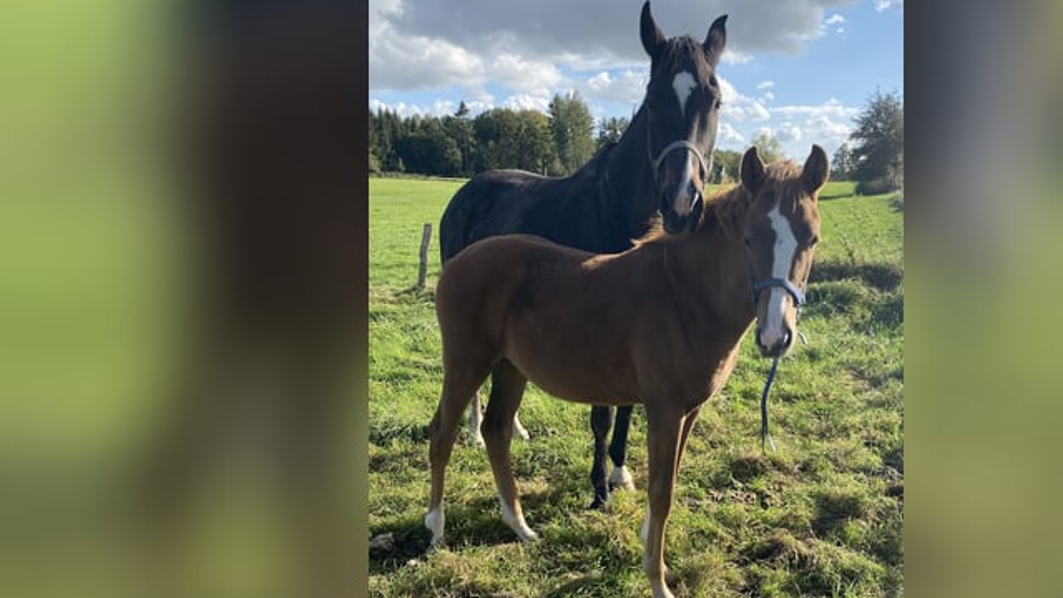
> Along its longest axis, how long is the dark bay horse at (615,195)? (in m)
2.01 m
